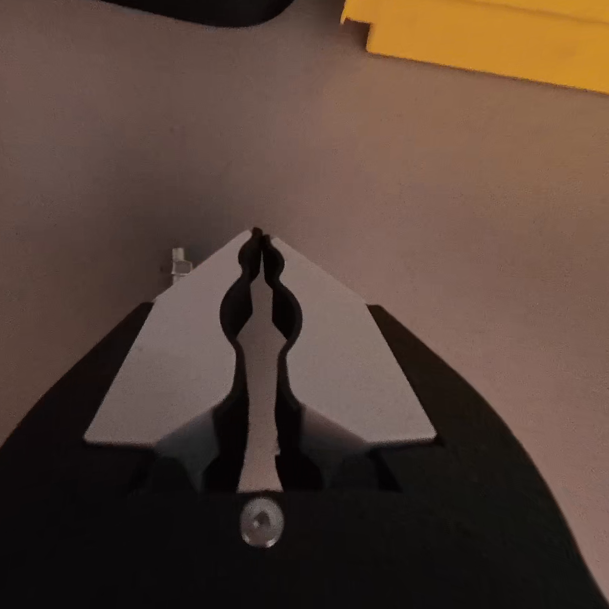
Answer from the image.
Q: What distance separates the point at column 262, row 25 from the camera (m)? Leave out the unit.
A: 0.205
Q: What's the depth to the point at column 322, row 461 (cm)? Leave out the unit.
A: 7.9
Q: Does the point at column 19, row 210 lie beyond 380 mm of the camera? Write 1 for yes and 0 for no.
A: 0
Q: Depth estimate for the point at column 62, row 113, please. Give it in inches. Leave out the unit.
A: 7.6
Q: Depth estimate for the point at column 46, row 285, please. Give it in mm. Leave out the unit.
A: 191
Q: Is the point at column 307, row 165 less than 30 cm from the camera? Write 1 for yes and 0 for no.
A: 1
